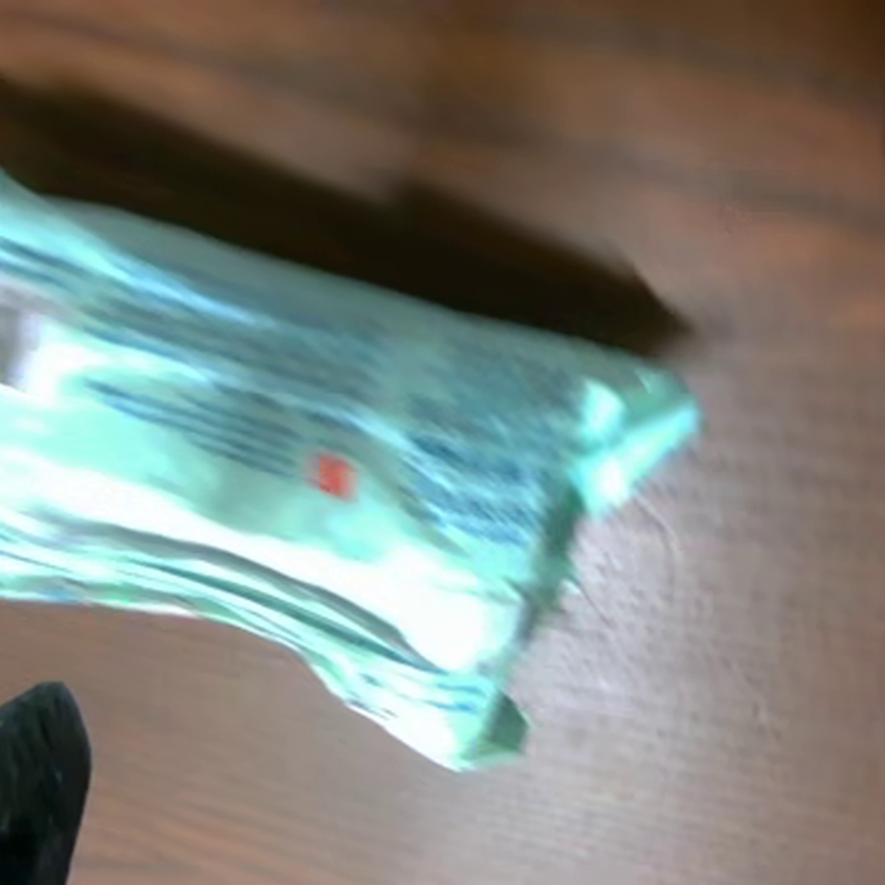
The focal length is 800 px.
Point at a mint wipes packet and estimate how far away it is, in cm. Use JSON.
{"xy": [266, 451], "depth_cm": 11.0}
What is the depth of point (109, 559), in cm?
12.0
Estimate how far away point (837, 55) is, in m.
0.10
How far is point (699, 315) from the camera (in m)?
0.12
